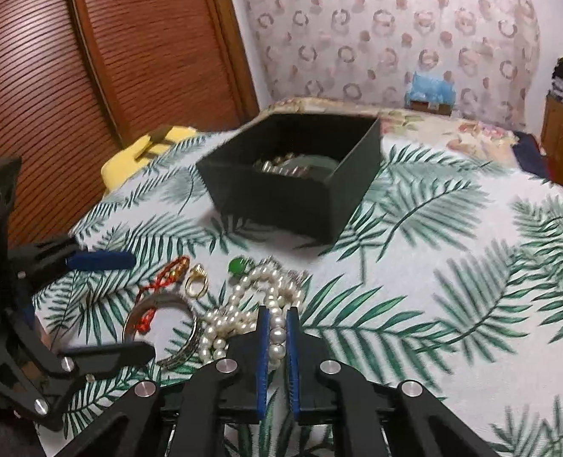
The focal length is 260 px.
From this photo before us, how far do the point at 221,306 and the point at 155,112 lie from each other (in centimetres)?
102.3

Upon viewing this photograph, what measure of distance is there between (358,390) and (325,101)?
5.066 feet

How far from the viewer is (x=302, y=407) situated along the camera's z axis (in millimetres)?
62

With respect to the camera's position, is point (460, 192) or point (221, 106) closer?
point (460, 192)

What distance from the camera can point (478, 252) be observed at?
0.154 metres

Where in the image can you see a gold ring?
(197, 283)

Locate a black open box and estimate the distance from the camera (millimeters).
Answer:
[301,176], 163 millimeters

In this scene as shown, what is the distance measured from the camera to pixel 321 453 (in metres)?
0.089

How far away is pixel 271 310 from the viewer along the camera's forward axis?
0.152m

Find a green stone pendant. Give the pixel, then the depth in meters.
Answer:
(239,267), 0.176 meters

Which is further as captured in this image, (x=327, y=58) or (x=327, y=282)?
(x=327, y=58)

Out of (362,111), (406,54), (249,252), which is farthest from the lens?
(406,54)

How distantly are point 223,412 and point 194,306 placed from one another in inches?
4.76

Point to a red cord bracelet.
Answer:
(160, 281)

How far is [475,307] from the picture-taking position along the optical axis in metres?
0.125

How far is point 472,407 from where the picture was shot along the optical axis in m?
0.083

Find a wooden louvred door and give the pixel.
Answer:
(45, 70)

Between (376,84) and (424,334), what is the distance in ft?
6.888

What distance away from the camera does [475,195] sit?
0.200m

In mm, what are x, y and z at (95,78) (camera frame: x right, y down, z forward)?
(-647, -553, 635)

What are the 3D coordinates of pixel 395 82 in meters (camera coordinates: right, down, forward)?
(0.867, -1.135, 1.641)

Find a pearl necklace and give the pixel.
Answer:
(245, 304)

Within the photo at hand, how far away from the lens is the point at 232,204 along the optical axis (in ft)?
0.754
